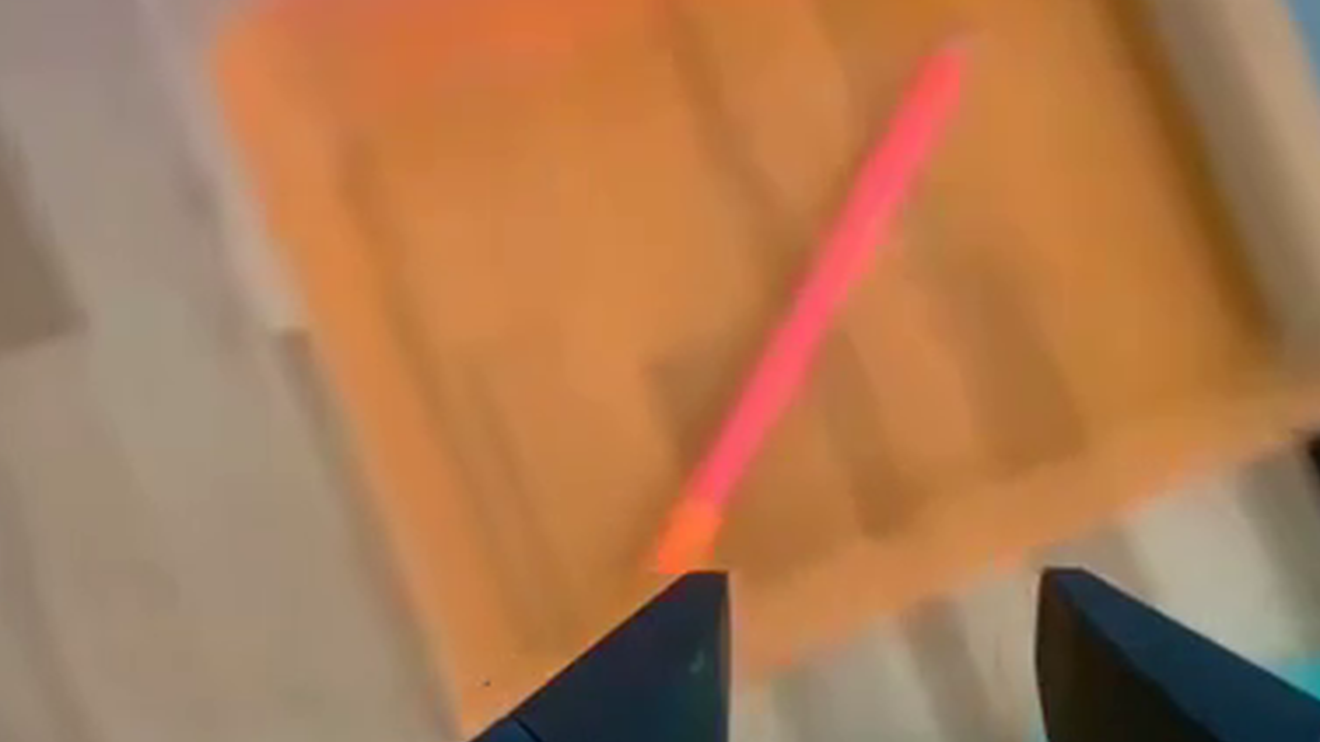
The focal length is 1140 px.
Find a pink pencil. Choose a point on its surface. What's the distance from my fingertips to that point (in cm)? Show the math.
Where the fingertips would meet: pixel (901, 617), depth ≈ 10.9 cm
Pink pencil: pixel (807, 316), depth ≈ 33.3 cm
Forward = object depth - fingertip depth = 33.3 - 10.9 = 22.4 cm
Right of the fingertips ≈ -0.6 cm
Down from the fingertips ≈ -5.0 cm
Total distance = sqrt(forward^2 + right^2 + down^2) = sqrt(22.4^2 + (-0.6)^2 + (-5.0)^2) = 23.0 cm
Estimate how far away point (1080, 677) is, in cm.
9.4
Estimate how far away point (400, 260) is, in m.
0.320
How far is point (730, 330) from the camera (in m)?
0.333
